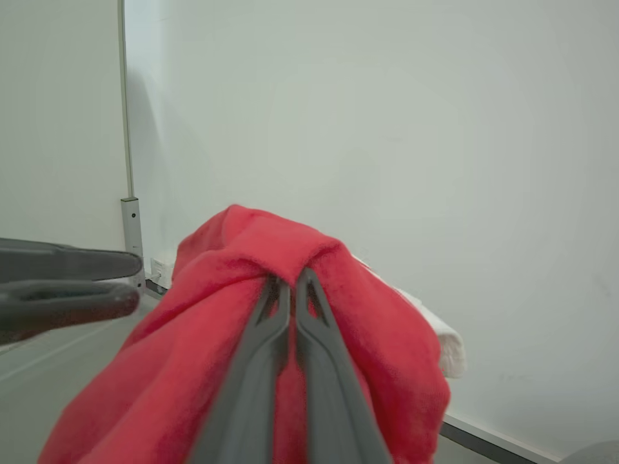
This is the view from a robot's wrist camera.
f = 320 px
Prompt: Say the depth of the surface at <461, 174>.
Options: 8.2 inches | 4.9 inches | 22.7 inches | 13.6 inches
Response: 22.7 inches

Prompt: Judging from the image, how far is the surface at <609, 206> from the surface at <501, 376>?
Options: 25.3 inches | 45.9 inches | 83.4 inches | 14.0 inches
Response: 14.0 inches

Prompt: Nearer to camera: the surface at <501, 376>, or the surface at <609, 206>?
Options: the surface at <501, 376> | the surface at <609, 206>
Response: the surface at <609, 206>

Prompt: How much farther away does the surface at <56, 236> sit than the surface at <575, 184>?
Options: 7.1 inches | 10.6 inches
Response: 7.1 inches

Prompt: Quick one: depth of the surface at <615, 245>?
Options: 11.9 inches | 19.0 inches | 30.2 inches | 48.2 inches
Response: 19.0 inches

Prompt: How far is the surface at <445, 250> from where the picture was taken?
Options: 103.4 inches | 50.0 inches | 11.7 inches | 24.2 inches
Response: 24.2 inches

